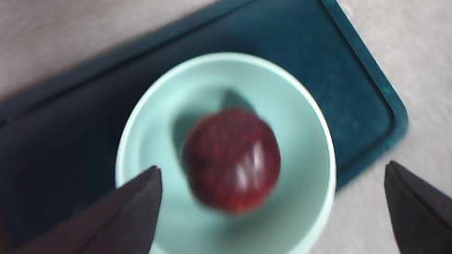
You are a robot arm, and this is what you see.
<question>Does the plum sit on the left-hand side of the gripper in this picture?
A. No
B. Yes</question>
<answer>B</answer>
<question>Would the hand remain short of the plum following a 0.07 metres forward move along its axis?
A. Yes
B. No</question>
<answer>A</answer>
